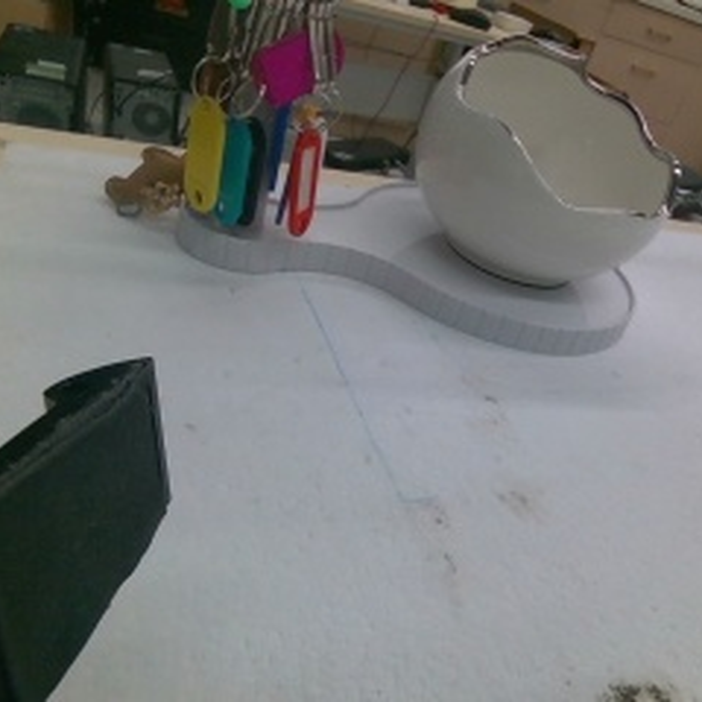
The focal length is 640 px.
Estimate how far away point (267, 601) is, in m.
0.165
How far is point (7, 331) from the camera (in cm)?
21.8
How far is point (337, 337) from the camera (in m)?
0.271
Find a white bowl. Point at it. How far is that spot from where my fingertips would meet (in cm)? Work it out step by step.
Where the fingertips would meet: pixel (458, 392), depth ≈ 11.4 cm
White bowl: pixel (501, 159), depth ≈ 28.3 cm
Ahead = object depth - fingertip depth = 28.3 - 11.4 = 16.9 cm
Right of the fingertips ≈ 3.4 cm
Down from the fingertips ≈ -9.3 cm
Distance = √(ahead² + right² + down²) = √(16.9² + 3.4² + (-9.3)²) = 19.6 cm
